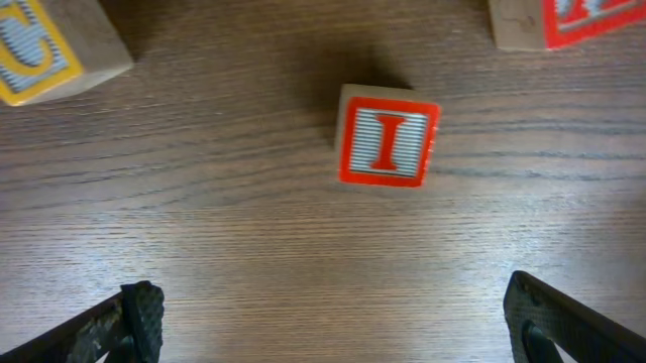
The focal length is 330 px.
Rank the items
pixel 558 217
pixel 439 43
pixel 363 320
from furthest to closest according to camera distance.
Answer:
pixel 363 320, pixel 558 217, pixel 439 43

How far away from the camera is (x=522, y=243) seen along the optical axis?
0.159m

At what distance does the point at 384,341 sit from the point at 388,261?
0.182 ft

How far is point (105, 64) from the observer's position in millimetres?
110

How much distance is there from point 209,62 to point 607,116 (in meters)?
0.164

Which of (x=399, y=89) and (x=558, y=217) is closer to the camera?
(x=399, y=89)

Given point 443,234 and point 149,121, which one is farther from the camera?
point 443,234

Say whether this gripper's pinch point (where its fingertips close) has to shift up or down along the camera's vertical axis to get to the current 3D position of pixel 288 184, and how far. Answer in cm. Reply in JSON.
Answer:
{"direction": "up", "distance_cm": 3.3}

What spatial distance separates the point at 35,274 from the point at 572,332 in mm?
225

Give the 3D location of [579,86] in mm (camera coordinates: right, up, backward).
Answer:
(103, 38, -130)

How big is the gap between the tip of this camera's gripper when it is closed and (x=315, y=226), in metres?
0.062

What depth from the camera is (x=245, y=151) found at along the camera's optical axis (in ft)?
0.465

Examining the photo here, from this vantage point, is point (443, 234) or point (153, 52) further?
point (443, 234)

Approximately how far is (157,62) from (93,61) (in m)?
0.026

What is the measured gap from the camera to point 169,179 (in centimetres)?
14.7

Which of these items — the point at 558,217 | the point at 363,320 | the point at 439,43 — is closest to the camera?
the point at 439,43

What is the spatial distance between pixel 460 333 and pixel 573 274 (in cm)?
6.6

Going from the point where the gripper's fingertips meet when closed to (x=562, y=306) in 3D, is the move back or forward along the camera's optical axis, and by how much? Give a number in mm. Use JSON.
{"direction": "back", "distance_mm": 27}

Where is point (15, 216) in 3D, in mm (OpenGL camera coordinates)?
(-147, -16, -155)

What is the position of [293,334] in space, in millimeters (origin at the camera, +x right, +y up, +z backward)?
(-17, -86, -183)

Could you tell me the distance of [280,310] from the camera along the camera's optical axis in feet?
0.579

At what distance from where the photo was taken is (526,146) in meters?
0.140

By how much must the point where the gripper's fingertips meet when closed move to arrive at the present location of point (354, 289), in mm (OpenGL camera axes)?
(17, -23, -75)

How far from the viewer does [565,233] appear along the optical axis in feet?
0.513

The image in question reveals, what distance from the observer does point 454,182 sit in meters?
0.147

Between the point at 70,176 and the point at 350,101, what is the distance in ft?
0.436

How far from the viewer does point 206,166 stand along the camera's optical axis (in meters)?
0.145
